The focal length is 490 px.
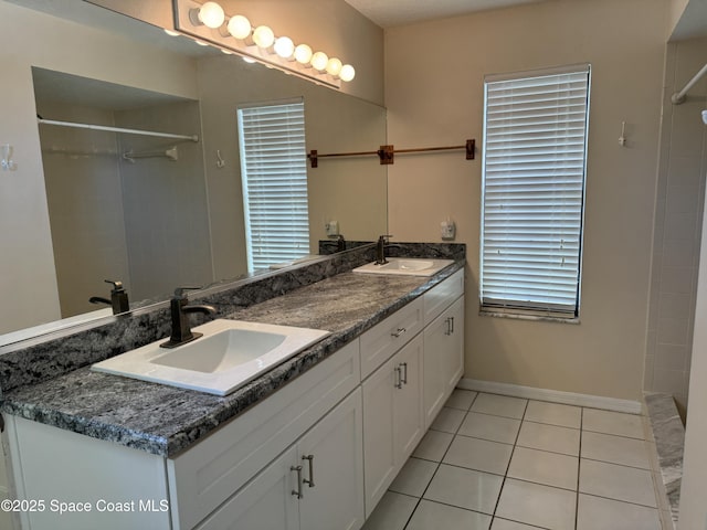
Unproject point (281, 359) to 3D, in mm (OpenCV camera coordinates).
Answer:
(-196, 256, 1323)

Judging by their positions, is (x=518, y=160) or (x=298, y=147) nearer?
(x=298, y=147)

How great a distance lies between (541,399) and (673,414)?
714 millimetres

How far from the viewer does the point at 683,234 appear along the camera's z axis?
254cm

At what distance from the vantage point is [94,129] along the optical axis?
4.69 ft

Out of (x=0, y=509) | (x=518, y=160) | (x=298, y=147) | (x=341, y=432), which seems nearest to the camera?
(x=0, y=509)

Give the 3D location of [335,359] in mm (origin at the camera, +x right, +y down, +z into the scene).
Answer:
(-58, 299, 1546)

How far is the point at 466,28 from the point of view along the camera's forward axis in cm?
285

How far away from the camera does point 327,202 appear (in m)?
2.67

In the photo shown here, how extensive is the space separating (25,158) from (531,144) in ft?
8.10

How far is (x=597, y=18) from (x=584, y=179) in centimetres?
84

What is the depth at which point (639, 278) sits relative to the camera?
2684 millimetres

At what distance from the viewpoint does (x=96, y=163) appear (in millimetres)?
1439

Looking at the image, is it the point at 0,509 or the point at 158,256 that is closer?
the point at 0,509

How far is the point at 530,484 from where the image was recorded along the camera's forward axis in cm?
221

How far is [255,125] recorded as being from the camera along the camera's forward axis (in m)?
2.08

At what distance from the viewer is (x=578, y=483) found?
2.22m

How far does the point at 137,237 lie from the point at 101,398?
0.61 m

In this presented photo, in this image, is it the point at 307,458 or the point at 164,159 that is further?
the point at 164,159

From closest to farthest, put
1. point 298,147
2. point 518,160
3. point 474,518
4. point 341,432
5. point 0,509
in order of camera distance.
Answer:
1. point 0,509
2. point 341,432
3. point 474,518
4. point 298,147
5. point 518,160

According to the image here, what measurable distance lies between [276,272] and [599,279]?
6.01 ft

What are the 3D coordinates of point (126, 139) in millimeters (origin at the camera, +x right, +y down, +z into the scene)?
(-704, -389, 1516)

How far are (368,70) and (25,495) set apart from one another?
2.59m
